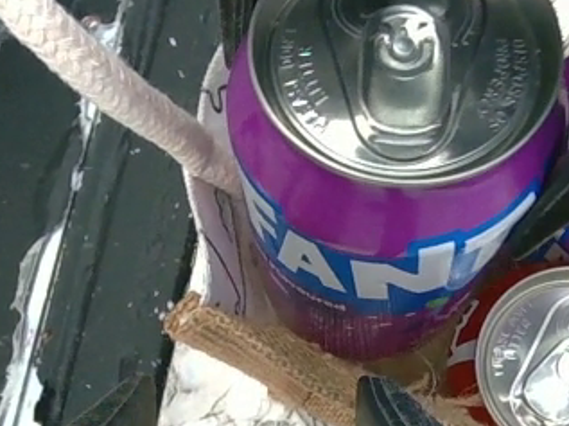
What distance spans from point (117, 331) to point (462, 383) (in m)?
0.182

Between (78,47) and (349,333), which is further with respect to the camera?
(349,333)

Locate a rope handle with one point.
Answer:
[52,31]

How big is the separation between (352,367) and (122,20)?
253 millimetres

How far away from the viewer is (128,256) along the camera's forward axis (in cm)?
33.4

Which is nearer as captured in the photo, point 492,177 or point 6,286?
point 492,177

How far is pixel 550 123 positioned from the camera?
124 millimetres

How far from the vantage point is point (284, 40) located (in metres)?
0.131

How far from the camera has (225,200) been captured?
175mm

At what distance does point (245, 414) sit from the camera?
0.302 m

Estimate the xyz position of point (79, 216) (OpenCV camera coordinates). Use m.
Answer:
(-0.099, 0.002, 0.343)

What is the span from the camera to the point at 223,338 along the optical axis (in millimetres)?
164

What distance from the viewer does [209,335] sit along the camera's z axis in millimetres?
160

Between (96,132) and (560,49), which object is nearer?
(560,49)

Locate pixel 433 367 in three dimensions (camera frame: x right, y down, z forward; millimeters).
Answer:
(43, 45, 201)

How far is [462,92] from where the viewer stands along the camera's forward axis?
0.124 metres

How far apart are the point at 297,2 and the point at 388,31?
0.70 inches

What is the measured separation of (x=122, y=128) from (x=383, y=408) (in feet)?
0.879
